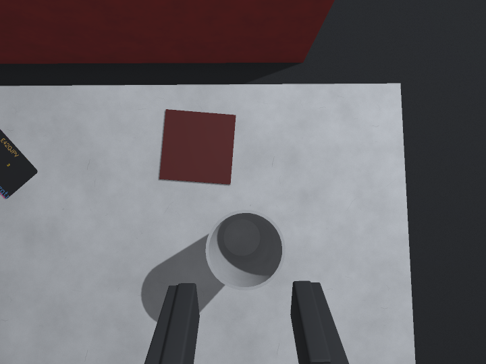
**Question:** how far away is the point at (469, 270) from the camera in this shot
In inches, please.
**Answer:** 41.1 inches

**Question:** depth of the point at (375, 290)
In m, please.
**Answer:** 0.422 meters

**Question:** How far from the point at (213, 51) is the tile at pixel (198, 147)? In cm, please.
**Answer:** 66.2 centimeters

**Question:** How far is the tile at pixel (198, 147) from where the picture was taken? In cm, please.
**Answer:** 42.4 centimeters

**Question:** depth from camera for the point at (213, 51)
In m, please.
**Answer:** 0.982 meters

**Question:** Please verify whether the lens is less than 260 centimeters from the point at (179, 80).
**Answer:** yes

